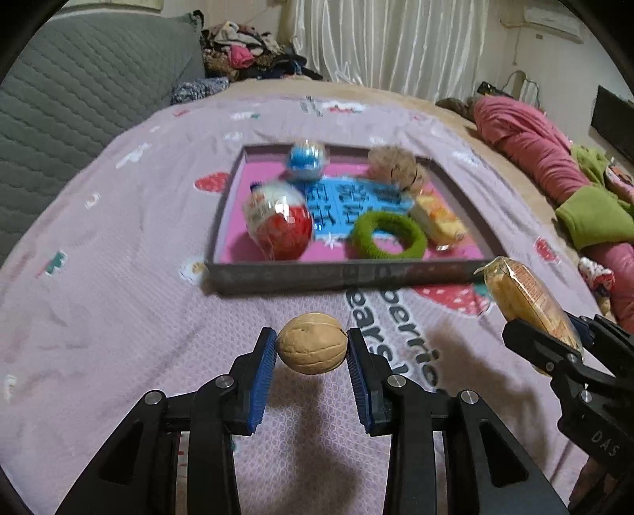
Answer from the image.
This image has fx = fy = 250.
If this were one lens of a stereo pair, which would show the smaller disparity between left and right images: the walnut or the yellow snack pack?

the yellow snack pack

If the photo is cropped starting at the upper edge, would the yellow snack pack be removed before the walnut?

yes

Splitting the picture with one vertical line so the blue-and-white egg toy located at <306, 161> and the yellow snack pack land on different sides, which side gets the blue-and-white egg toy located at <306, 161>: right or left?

left

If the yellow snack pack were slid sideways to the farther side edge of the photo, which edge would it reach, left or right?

left

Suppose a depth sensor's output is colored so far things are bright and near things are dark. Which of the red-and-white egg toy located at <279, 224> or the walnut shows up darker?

the walnut

